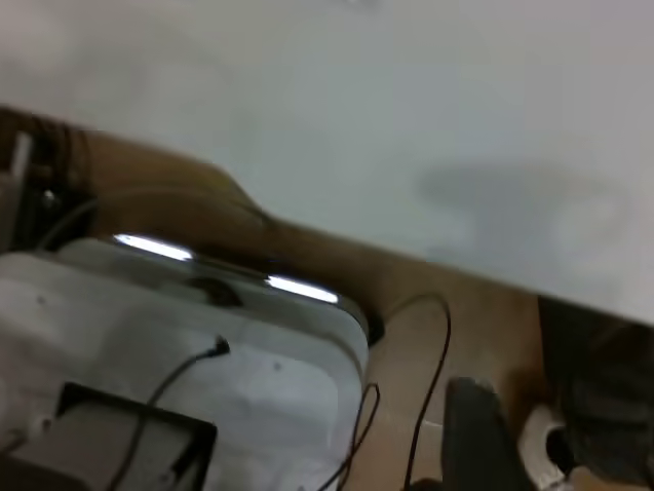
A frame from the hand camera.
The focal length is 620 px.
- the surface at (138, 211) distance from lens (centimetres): 142.8
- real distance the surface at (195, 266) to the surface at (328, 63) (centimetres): 64.7
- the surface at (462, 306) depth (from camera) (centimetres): 137.5
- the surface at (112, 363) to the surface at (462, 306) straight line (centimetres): 81.8
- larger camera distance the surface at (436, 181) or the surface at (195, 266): surface at (195, 266)
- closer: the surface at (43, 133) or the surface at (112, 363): surface at (112, 363)
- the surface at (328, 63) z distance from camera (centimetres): 43.5
